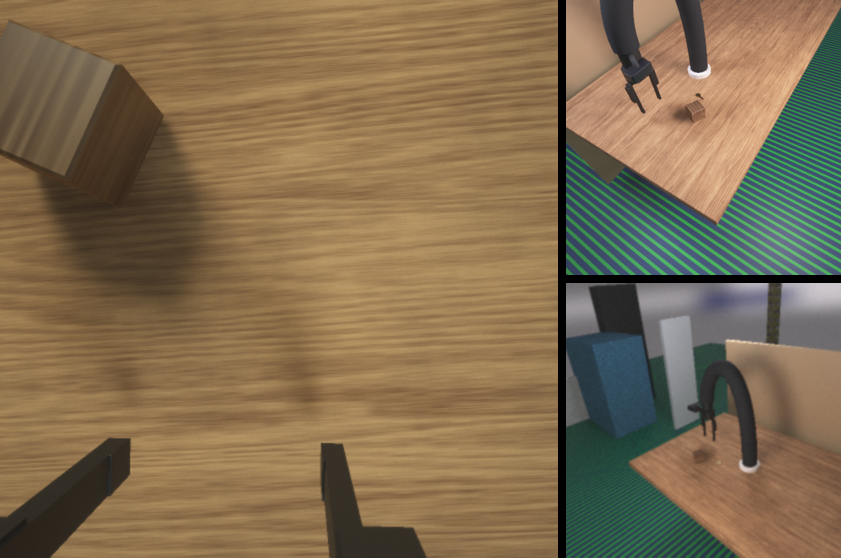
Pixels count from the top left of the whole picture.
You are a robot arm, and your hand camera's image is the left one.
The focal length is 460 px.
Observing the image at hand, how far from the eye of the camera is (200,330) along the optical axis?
0.20 m

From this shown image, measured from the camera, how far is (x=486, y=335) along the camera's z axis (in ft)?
0.63

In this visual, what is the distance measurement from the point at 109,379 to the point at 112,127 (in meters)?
0.11

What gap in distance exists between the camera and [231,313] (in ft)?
0.67

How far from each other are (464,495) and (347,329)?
8.5cm

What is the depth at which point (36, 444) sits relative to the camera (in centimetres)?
20.9

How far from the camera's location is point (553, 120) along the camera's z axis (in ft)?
0.64

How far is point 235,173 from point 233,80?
1.70 inches

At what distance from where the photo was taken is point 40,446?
20.8 cm

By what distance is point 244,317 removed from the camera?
20.3cm

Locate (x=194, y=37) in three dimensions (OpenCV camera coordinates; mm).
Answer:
(-39, -111, 214)

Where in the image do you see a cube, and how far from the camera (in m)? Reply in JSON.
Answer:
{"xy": [63, 114], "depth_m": 0.167}

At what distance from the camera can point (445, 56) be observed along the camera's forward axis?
202mm

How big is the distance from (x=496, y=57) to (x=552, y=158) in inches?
2.02

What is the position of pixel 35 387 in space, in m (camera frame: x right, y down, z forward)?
(-0.109, 0.049, 0.210)
